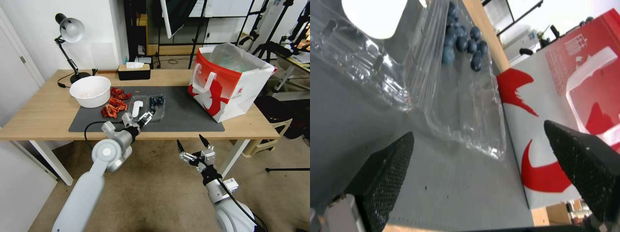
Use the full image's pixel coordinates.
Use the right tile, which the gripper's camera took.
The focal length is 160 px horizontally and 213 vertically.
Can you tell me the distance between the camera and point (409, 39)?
173 millimetres

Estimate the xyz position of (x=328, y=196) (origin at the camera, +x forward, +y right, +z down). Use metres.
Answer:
(0.083, -0.073, 0.032)

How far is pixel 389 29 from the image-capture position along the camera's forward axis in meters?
0.124

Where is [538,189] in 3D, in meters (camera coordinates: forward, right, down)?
(0.379, 0.179, 0.133)

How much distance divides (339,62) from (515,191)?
34.5 centimetres

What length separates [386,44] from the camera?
14.4 centimetres

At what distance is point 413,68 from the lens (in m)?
0.165

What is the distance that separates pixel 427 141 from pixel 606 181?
133 millimetres

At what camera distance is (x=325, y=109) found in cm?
9.2

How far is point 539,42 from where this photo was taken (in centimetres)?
288.1

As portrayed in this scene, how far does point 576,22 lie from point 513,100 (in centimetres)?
310.9

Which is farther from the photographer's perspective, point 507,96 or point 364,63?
point 507,96

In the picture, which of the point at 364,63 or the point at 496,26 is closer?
the point at 364,63

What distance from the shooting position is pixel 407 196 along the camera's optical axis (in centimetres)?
12.2

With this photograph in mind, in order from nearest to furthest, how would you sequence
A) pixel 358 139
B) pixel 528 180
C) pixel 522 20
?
pixel 358 139
pixel 528 180
pixel 522 20

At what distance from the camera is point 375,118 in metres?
0.116

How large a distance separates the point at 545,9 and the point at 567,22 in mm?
482
